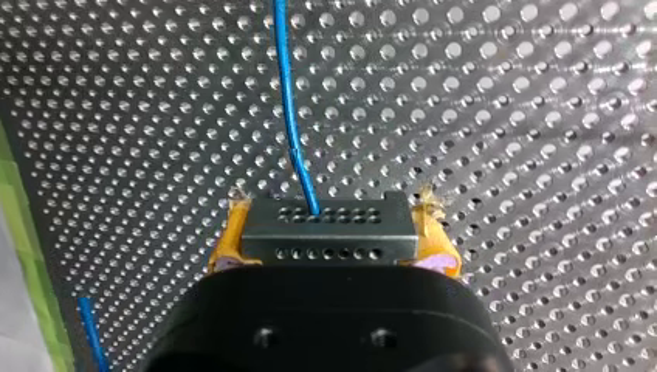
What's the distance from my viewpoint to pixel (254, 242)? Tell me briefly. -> Maybe 11.6 centimeters.
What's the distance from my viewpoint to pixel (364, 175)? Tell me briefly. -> Maybe 33.4 centimeters.
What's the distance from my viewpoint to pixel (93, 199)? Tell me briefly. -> Maybe 44.1 centimeters.
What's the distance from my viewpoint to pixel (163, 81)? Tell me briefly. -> Maybe 36.3 centimeters.
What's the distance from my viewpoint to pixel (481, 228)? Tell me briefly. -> Maybe 32.0 centimeters.
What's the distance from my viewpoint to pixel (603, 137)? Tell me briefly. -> Maybe 27.3 centimeters.
